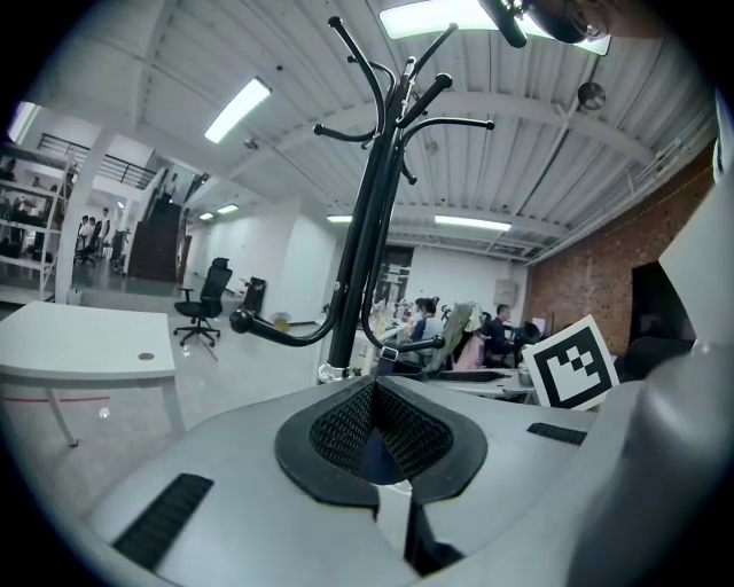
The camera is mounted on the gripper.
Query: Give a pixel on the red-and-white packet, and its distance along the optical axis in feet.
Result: I'd need a view that shows the red-and-white packet, and this one doesn't.
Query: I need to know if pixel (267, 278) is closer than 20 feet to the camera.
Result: yes
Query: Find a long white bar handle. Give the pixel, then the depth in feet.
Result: The camera can't see the long white bar handle from here.
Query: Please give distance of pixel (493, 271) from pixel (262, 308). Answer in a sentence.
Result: The 3D distance between pixel (493, 271) and pixel (262, 308) comes to 17.3 feet.
